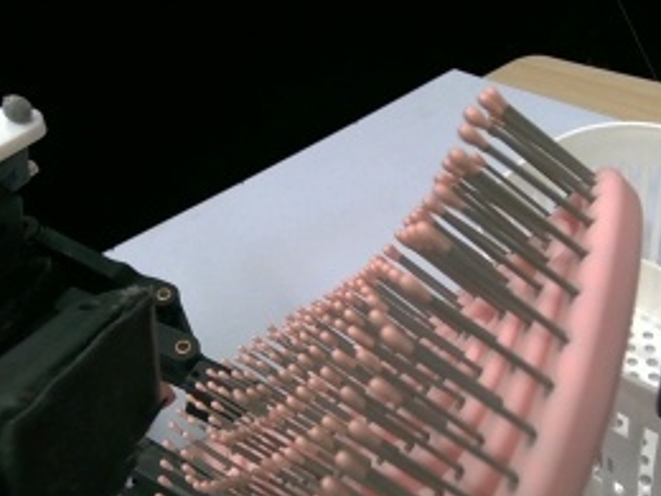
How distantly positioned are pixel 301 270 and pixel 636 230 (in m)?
0.317

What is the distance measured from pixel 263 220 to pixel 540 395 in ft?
1.261

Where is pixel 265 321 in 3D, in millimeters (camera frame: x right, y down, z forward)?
(-40, 47, 349)

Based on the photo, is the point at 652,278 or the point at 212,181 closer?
the point at 652,278

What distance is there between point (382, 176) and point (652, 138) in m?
0.236

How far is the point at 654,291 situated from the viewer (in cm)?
25.5

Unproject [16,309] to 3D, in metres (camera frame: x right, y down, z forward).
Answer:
(-0.096, 0.019, 0.173)

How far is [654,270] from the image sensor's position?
25.1 centimetres

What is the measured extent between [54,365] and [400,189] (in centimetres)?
36.7

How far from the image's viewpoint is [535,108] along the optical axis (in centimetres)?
45.3

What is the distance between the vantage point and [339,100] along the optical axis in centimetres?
109.3

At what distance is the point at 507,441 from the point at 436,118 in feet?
1.468

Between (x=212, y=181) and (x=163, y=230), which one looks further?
(x=212, y=181)

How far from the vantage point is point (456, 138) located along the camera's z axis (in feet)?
1.473

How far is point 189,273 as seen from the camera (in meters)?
0.409

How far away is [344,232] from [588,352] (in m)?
0.340

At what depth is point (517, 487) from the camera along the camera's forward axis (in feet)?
0.195

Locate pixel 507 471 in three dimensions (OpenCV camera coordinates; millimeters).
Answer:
(20, 25, 60)

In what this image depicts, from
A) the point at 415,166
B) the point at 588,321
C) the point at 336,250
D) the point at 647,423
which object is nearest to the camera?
the point at 588,321

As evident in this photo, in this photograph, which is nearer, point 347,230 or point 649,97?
point 347,230

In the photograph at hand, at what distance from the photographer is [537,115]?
0.443 meters

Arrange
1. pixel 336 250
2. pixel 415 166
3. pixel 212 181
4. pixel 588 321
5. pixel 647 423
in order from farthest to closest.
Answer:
pixel 212 181
pixel 415 166
pixel 336 250
pixel 647 423
pixel 588 321

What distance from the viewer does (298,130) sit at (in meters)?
1.083
